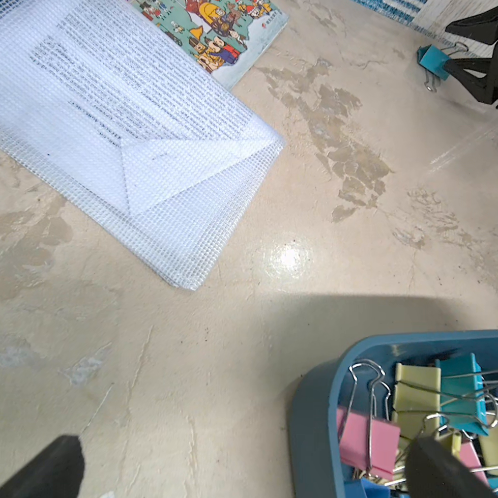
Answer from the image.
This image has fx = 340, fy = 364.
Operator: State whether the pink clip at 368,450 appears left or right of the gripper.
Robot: Right.
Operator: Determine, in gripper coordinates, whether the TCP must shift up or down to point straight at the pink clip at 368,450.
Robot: It's down.
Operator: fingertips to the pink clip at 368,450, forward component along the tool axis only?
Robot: Still 7.7 cm.
